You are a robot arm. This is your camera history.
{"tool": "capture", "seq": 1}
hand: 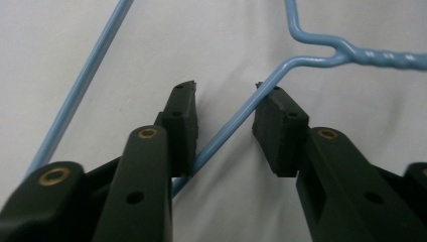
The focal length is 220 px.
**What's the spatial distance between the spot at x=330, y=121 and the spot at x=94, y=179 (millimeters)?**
106 mm

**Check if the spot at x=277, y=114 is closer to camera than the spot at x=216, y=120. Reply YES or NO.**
YES

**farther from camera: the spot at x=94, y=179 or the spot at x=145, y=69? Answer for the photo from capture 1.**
the spot at x=145, y=69

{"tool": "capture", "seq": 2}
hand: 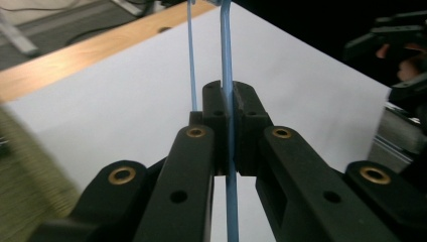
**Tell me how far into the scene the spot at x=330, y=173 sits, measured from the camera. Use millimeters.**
61 mm

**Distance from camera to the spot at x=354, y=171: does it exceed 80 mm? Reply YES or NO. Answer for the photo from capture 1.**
NO

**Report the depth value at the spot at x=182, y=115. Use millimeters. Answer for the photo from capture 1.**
70 mm

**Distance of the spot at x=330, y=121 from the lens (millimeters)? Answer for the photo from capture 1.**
110 mm

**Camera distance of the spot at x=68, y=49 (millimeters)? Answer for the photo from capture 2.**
451 mm

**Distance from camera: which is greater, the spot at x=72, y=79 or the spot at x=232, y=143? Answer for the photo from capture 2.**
the spot at x=72, y=79

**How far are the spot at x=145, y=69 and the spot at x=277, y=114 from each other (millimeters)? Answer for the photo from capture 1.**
79 mm

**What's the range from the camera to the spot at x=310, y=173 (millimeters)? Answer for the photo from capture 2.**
60 mm

